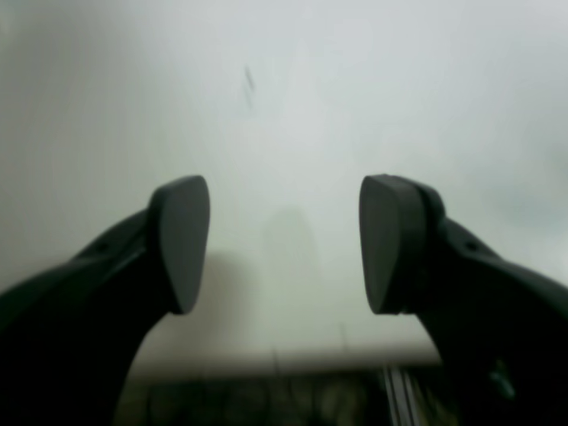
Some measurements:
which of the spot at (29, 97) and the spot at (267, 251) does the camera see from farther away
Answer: the spot at (29, 97)
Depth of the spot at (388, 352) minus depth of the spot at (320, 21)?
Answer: around -8 cm
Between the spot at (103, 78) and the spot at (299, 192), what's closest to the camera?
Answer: the spot at (299, 192)
